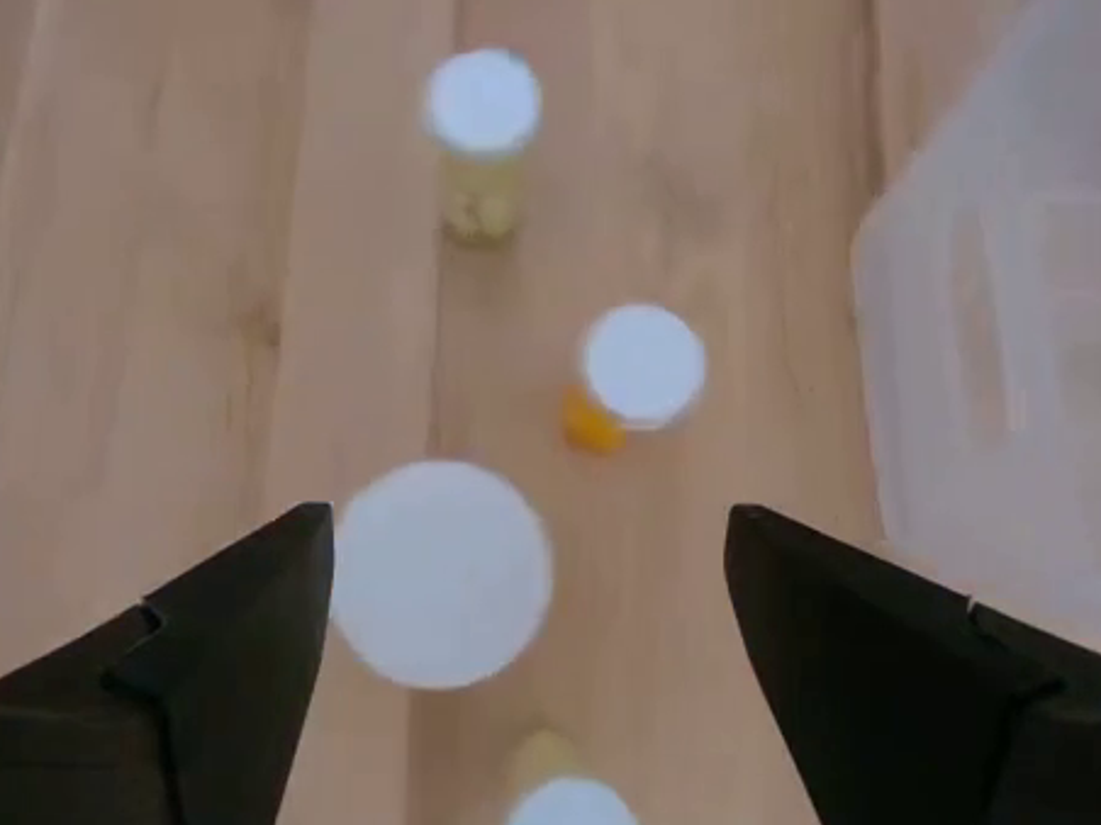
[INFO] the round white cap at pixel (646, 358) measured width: 2.5 cm
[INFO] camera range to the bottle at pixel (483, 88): 18.1 cm
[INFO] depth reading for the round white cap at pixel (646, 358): 16.6 cm
